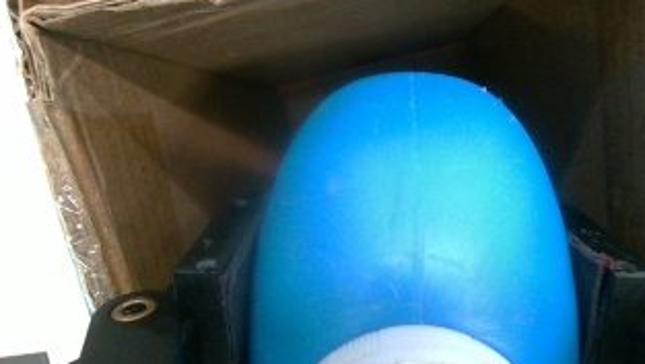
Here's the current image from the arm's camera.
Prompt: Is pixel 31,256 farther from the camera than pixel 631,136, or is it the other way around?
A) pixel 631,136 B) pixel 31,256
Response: B) pixel 31,256

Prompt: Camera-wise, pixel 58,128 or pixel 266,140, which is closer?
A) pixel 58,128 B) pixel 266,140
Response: A) pixel 58,128

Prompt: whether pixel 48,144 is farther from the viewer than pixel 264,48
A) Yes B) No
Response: B) No

